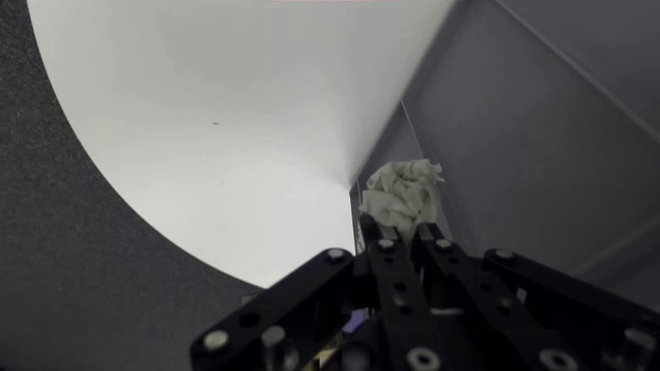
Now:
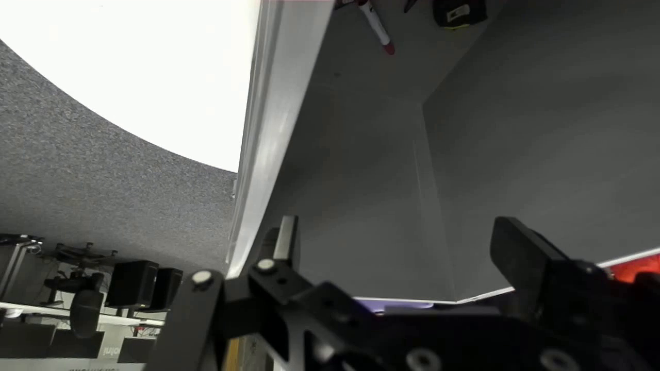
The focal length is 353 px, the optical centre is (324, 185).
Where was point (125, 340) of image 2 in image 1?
out of view
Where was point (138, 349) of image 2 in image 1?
out of view
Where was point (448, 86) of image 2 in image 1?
hidden
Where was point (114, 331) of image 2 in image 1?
out of view
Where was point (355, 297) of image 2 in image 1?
out of view
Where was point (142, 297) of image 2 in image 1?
out of view
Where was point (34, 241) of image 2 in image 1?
out of view
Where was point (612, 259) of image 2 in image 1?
out of view
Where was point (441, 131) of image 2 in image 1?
hidden
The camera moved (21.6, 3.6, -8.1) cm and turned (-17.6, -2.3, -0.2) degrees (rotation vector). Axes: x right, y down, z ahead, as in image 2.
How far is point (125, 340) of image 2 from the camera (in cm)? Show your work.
Match in image 1: out of view, so can't triangulate
Depth by eye: about 495.9 cm
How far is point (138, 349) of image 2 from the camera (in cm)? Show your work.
Match in image 1: out of view, so can't triangulate
Depth by eye: about 513.8 cm
